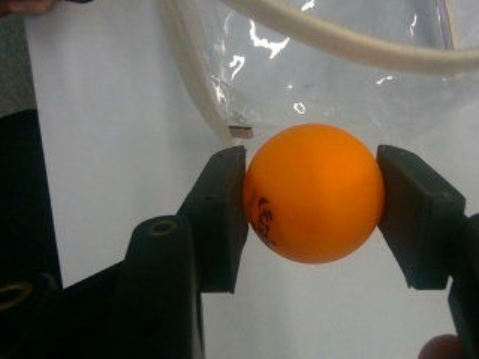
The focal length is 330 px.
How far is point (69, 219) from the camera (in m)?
0.292
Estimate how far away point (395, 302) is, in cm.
28.8
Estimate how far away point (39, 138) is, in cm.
42.7
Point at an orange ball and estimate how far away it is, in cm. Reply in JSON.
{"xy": [313, 183], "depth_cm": 8.1}
